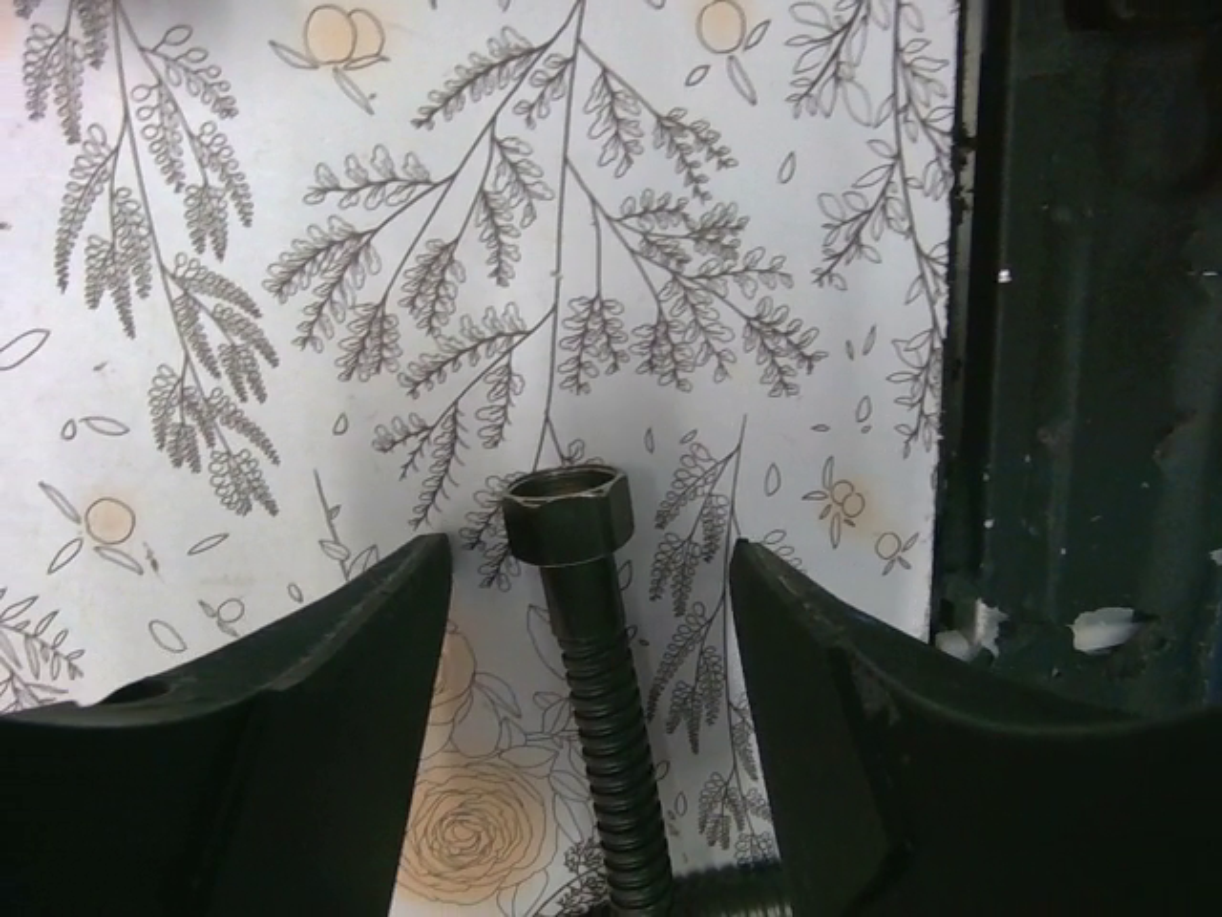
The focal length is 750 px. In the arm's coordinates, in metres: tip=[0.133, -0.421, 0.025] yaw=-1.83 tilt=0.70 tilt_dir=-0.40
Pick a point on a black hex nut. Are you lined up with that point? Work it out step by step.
Black hex nut: pixel (566, 514)
Spot straight below the gripper: (589, 555)
Error right in the image ≈ -0.006 m
Error up in the image ≈ 0.013 m
Image right, in the arm's axes = (cos(yaw), sin(yaw)) = (cos(-1.83), sin(-1.83)) = (-0.256, -0.967)
Image up, in the arm's axes = (-sin(yaw), cos(yaw)) = (0.967, -0.256)
Move = error right · image right + error up · image up = -0.006 · (-0.256, -0.967) + 0.013 · (0.967, -0.256) = (0.014, 0.002) m
Target = tip + move = (0.133, -0.421) + (0.014, 0.002) = (0.147, -0.419) m
Length of the move = √(0.014² + 0.002²) = 0.014 m
Lined up (within 0.02 m)? 0.014 < 0.02, so yes
